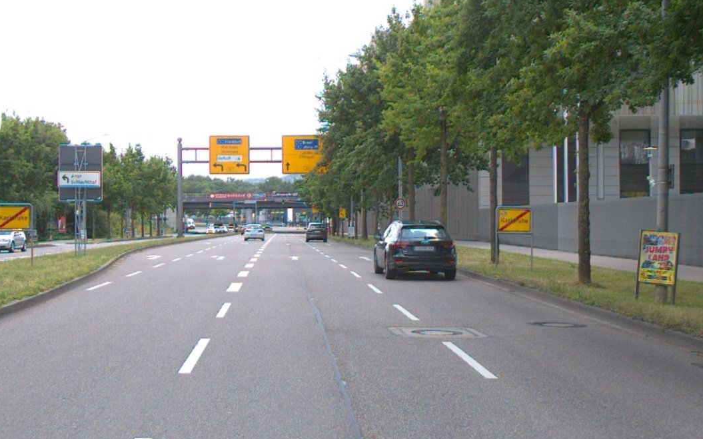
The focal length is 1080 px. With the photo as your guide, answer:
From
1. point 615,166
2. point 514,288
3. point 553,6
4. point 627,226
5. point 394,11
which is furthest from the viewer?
point 615,166

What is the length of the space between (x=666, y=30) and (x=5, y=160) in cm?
6155

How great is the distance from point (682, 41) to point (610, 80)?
4.28m

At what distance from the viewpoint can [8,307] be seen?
15.7 meters

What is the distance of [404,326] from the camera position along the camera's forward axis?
1495 cm

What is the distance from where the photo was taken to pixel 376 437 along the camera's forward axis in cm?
740

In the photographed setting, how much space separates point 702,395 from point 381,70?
37607 millimetres

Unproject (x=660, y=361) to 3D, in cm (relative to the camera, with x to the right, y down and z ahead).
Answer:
(330, 145, 1168)

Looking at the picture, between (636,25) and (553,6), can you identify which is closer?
(636,25)

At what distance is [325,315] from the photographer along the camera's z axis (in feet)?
54.1

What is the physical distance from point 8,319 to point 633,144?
2748 inches

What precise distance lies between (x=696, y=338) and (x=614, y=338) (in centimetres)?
103

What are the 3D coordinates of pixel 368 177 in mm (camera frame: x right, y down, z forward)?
(1149, -2728, 73137)

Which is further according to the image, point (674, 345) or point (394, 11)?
point (394, 11)

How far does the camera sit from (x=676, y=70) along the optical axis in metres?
16.9

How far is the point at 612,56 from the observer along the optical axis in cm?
2378

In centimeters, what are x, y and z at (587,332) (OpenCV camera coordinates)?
(314, 143, 1450)

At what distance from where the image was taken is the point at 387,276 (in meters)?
27.3

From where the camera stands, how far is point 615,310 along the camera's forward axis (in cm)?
1669

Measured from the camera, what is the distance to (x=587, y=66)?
20662mm

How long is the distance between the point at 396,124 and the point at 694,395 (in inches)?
1447

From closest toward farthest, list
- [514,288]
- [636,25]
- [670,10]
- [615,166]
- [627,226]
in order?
[636,25] < [670,10] < [514,288] < [627,226] < [615,166]

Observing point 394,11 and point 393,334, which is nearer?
point 393,334
